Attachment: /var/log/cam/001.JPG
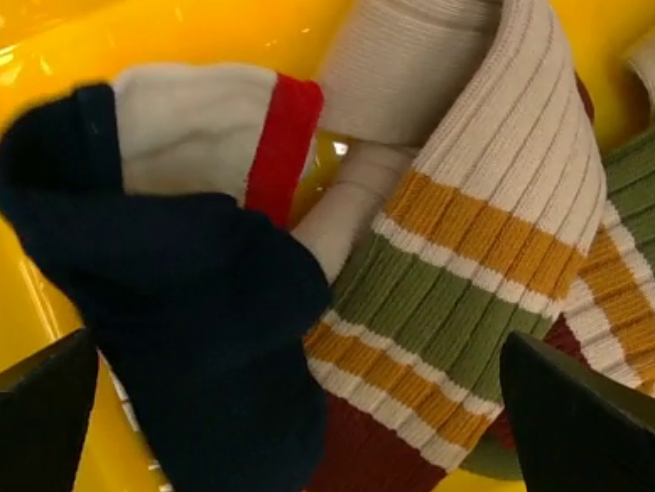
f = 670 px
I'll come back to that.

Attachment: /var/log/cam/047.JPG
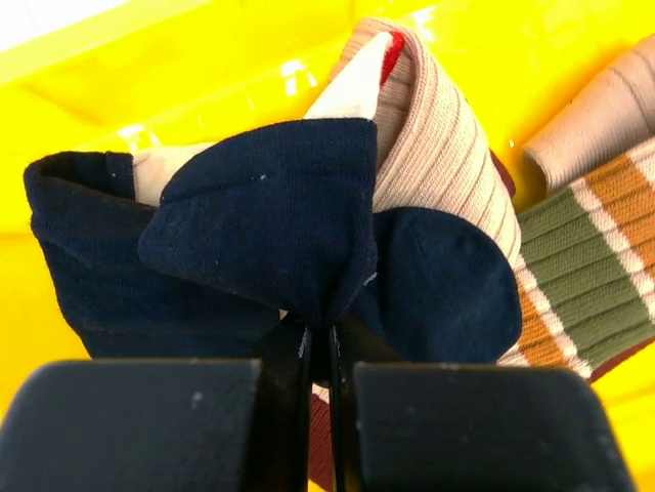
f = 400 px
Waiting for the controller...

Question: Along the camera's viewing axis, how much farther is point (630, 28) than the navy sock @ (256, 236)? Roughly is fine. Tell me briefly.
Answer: I'd say 8 cm.

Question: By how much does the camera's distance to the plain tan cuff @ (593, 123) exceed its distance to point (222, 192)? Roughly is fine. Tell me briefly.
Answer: Roughly 6 cm farther from the camera.

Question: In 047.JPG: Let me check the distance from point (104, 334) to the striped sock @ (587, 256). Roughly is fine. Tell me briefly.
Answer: They're about 19 cm apart.

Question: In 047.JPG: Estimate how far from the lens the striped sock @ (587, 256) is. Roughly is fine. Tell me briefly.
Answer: The striped sock @ (587, 256) sits about 16 cm away.

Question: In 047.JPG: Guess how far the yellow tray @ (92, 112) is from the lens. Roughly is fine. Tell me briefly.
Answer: It's 17 cm away.

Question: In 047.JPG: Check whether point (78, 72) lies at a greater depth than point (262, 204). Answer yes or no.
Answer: yes

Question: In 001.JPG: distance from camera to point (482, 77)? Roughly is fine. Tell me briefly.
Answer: That's 18 cm.

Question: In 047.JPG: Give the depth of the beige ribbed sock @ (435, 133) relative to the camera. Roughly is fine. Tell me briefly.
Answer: Estimated at 14 cm.

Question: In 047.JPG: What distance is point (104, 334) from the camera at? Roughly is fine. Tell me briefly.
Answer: Close to 14 cm.

